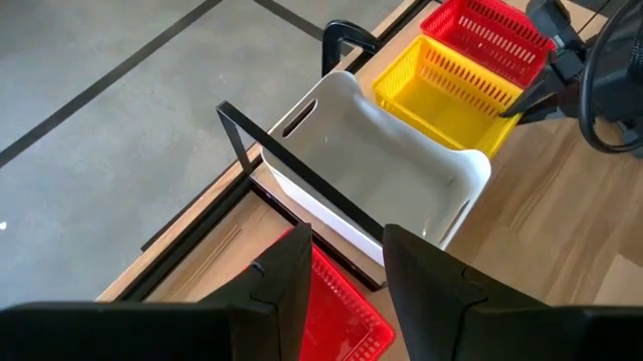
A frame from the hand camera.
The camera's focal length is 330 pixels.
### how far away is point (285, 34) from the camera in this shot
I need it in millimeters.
Maybe 1693 millimeters.

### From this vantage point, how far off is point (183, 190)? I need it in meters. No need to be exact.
I'd say 1.33 meters.

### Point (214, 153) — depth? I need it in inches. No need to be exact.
55 inches, roughly.

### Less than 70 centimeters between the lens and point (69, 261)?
no

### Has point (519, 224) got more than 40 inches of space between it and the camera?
no

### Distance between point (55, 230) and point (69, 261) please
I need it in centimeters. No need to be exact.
The distance is about 15 centimeters.

